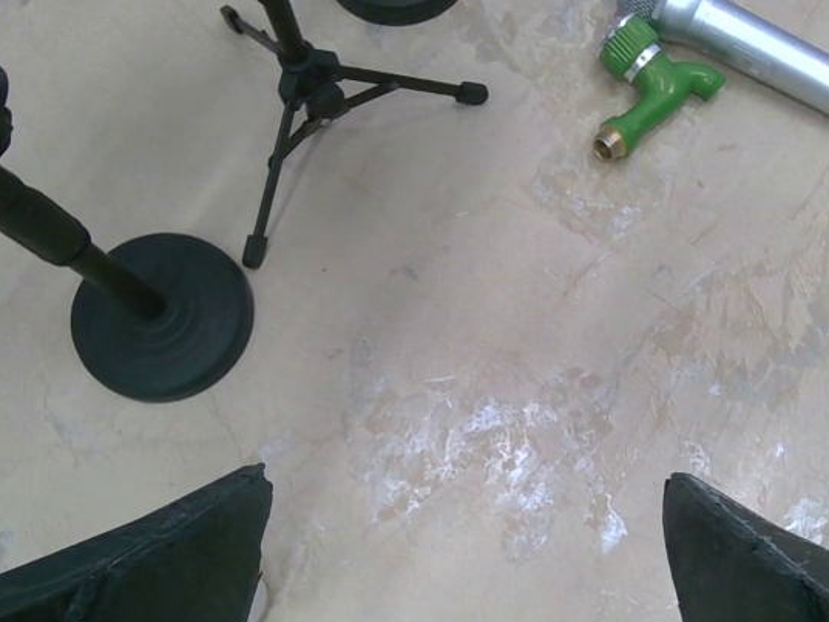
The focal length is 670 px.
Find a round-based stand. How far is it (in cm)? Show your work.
Location: (158, 358)
Edges: (106, 385), (221, 252)
Apparent span = sqrt((221 - 106)^2 + (385 - 252)^2) = 176 px
Actual span: about 10.7 cm
Depth = focal length * actual span / apparent span = 670 * 10.7 / 176 = 40.7 cm
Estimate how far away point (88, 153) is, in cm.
45.0
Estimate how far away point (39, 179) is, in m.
0.444
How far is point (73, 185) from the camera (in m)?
0.444
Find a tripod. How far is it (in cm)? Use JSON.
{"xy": [312, 70], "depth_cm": 39.4}
